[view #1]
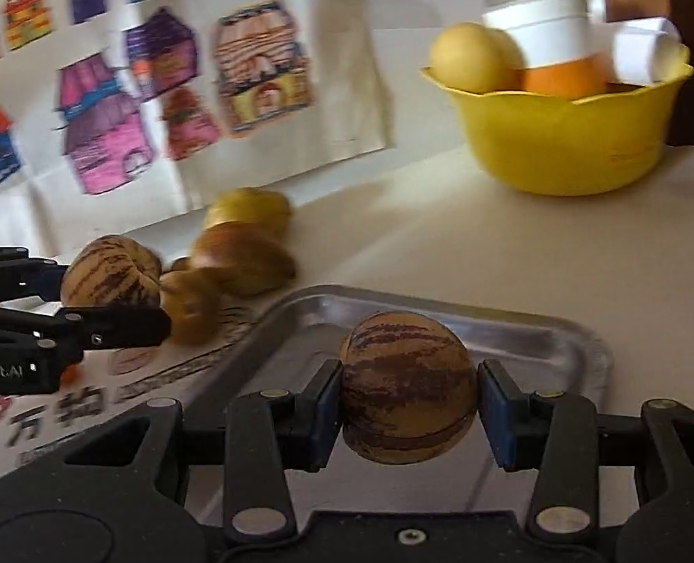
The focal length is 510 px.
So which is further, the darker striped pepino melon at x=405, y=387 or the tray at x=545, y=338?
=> tray
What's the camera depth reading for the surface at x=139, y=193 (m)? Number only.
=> 0.408
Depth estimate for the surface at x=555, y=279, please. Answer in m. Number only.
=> 0.302
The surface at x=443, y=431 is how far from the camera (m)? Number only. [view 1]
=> 0.121
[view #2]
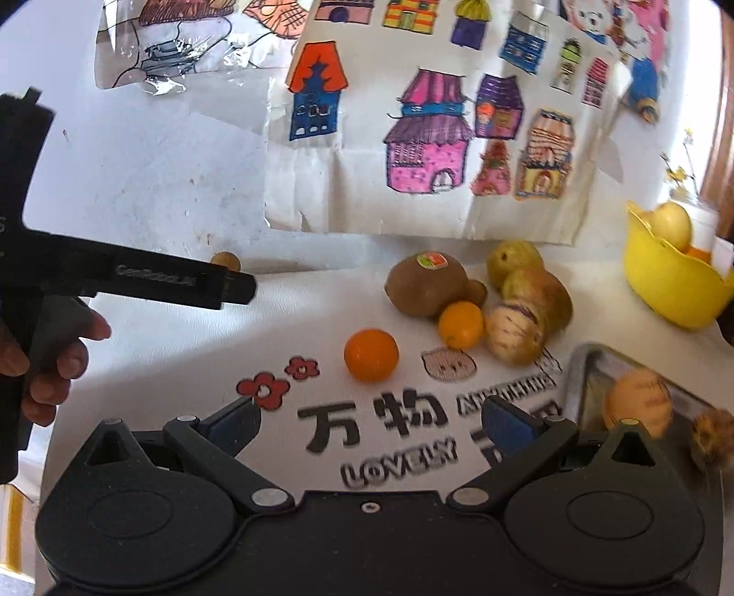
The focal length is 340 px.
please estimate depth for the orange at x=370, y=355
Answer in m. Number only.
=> 0.202
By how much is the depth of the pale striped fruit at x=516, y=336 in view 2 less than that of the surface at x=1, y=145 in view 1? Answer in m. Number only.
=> 0.141
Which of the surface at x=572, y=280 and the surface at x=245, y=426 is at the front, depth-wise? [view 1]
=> surface at x=245, y=426
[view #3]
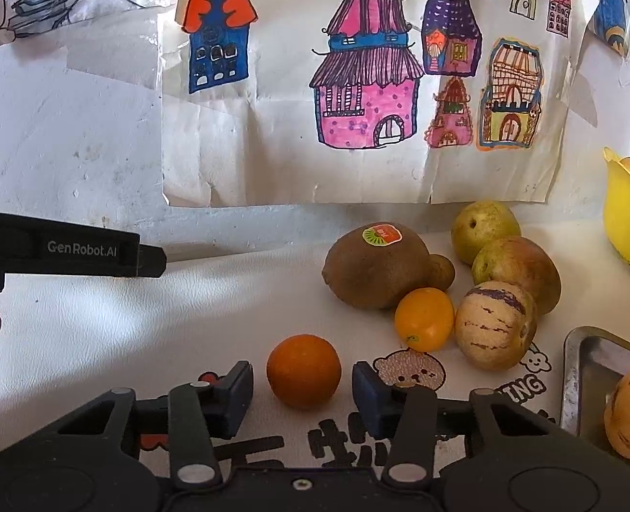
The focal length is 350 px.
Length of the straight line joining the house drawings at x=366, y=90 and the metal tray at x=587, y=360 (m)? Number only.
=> 0.229
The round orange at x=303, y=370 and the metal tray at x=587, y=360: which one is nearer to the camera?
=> round orange
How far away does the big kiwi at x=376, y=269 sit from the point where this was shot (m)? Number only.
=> 0.191
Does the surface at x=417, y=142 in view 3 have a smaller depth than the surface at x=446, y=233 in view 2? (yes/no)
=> Yes
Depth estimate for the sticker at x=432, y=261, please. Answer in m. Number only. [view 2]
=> 0.246
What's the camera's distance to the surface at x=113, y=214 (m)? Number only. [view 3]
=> 0.218
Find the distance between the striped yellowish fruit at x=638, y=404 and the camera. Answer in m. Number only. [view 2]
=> 0.160
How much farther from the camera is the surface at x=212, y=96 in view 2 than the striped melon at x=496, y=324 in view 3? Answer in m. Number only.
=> 0.038
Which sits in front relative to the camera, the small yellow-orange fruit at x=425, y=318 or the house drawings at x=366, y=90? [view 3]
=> small yellow-orange fruit
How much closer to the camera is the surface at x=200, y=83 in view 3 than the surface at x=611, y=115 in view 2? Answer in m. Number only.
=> 0.086
